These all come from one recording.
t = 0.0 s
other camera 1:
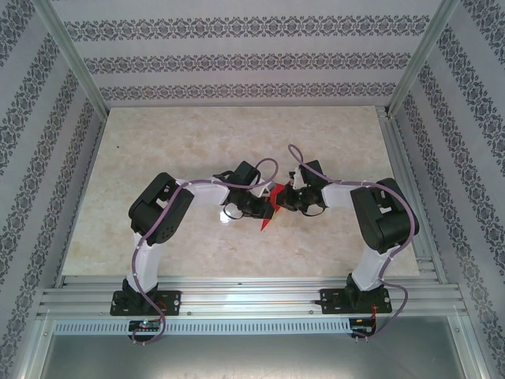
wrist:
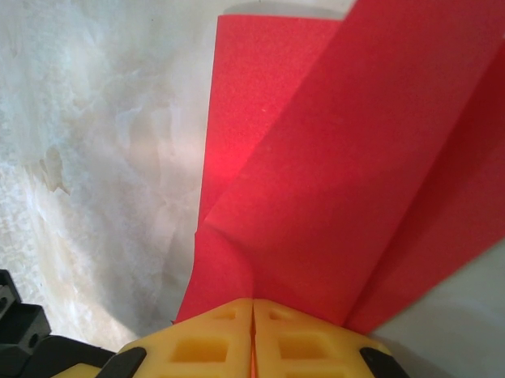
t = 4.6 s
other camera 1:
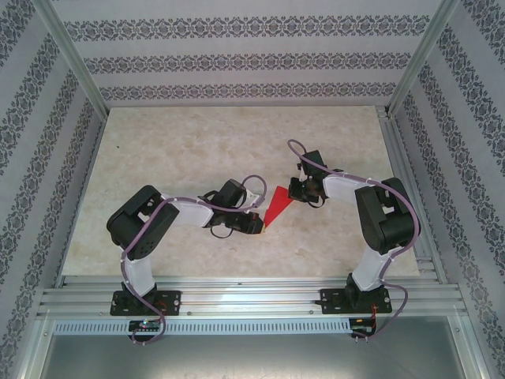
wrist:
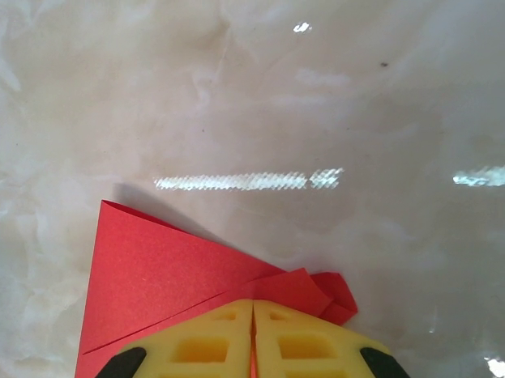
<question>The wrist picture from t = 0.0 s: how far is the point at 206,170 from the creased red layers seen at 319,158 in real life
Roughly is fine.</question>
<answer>~4 centimetres</answer>
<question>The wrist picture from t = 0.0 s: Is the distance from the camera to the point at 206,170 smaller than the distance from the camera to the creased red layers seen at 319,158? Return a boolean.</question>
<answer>false</answer>
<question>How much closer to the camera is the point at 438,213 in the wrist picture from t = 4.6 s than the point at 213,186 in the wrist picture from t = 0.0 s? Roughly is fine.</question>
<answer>2 centimetres</answer>
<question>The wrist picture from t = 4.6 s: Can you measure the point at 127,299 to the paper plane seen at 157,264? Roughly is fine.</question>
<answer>~2 centimetres</answer>
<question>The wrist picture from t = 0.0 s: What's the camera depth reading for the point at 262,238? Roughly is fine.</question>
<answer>~9 centimetres</answer>
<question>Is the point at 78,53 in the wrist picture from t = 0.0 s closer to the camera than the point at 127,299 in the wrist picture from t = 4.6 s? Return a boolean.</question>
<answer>false</answer>
